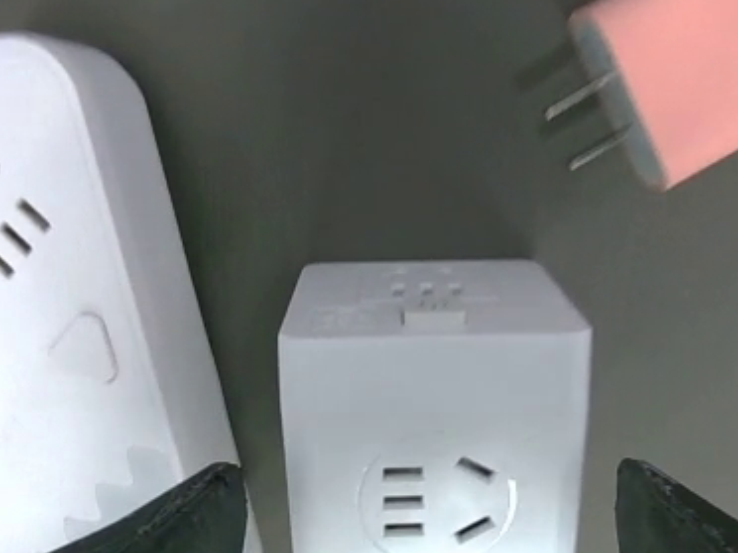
Which of the two gets the larger horizontal pixel coordinate, the white power strip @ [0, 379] or the pink plug?
The pink plug

Passing an item from the spot of the white cube socket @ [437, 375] to the spot of the white power strip, which image direction does it move: left or right?
Left

Cutting a strip off one side of this photo to lose the pink plug but keep the white cube socket, which side should I cut, right or left?
Right

